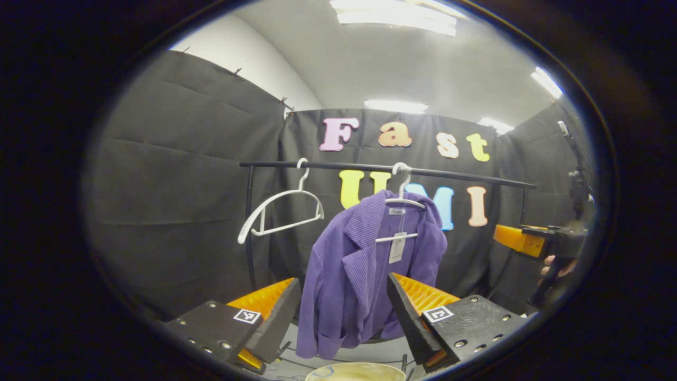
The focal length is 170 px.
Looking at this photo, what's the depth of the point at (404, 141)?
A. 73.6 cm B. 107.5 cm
B
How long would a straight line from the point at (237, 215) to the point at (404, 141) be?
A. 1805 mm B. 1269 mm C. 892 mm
B
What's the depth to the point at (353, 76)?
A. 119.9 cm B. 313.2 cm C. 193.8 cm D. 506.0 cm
C
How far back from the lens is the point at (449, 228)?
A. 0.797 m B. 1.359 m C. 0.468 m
A
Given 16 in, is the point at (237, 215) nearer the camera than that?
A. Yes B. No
B
